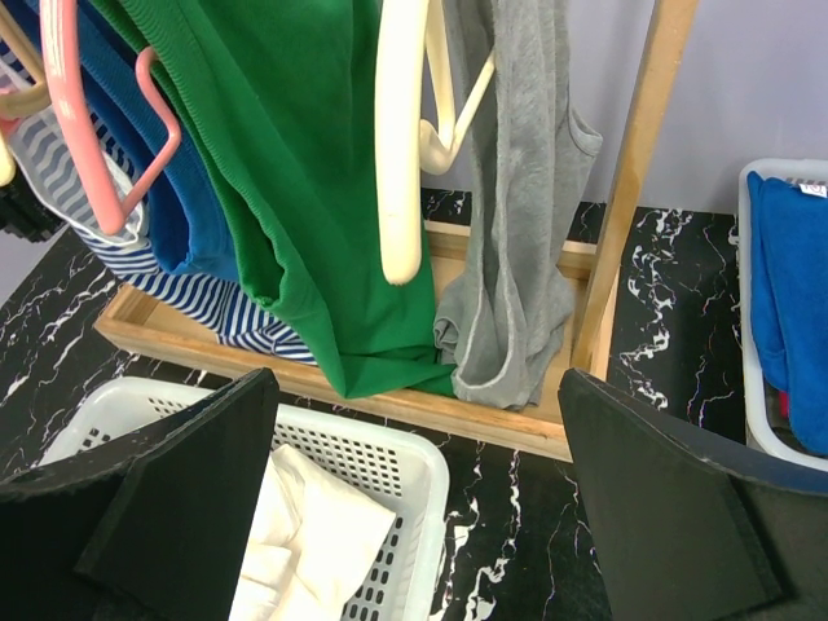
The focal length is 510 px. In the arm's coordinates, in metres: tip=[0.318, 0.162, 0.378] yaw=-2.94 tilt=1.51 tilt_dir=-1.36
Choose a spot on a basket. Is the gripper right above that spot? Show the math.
Basket: pixel (395, 466)
Where the gripper would land: (474, 586)
Offset right in the picture ≈ -0.059 m
Offset up in the picture ≈ 0.082 m
Picture right, in the arm's axes = (cos(yaw), sin(yaw)) = (cos(-2.94), sin(-2.94)) = (-0.980, -0.200)
Picture up, in the arm's axes = (-sin(yaw), cos(yaw)) = (0.200, -0.980)
Move = offset right × picture right + offset up × picture up = -0.059 × (-0.980, -0.200) + 0.082 × (0.200, -0.980) = (0.074, -0.069) m
Goal = tip + move = (0.318, 0.162) + (0.074, -0.069) = (0.392, 0.093) m
Length of the move = √(0.074² + (-0.069)²) = 0.101 m
Lined up (within 0.02 m)? 0.101 ≥ 0.02, so no
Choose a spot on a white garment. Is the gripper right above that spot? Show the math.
White garment: pixel (317, 531)
Where the gripper would land: (474, 586)
Offset right in the picture ≈ -0.122 m
Offset up in the picture ≈ 0.032 m
Picture right, in the arm's axes = (cos(yaw), sin(yaw)) = (cos(-2.94), sin(-2.94)) = (-0.980, -0.200)
Picture up, in the arm's axes = (-sin(yaw), cos(yaw)) = (0.200, -0.980)
Move = offset right × picture right + offset up × picture up = -0.122 × (-0.980, -0.200) + 0.032 × (0.200, -0.980) = (0.126, -0.007) m
Goal = tip + move = (0.318, 0.162) + (0.126, -0.007) = (0.444, 0.155) m
Length of the move = √(0.126² + (-0.007)²) = 0.126 m
Lined up (within 0.02 m)? 0.126 ≥ 0.02, so no
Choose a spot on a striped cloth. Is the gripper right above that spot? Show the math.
Striped cloth: pixel (216, 303)
Where the gripper would land: (474, 586)
Offset right in the picture ≈ -0.197 m
Offset up in the picture ≈ 0.194 m
Picture right, in the arm's axes = (cos(yaw), sin(yaw)) = (cos(-2.94), sin(-2.94)) = (-0.980, -0.200)
Picture up, in the arm's axes = (-sin(yaw), cos(yaw)) = (0.200, -0.980)
Move = offset right × picture right + offset up × picture up = -0.197 × (-0.980, -0.200) + 0.194 × (0.200, -0.980) = (0.232, -0.151) m
Goal = tip + move = (0.318, 0.162) + (0.232, -0.151) = (0.550, 0.011) m
Length of the move = √(0.232² + (-0.151)²) = 0.277 m
Lined up (within 0.02 m)? 0.277 ≥ 0.02, so no
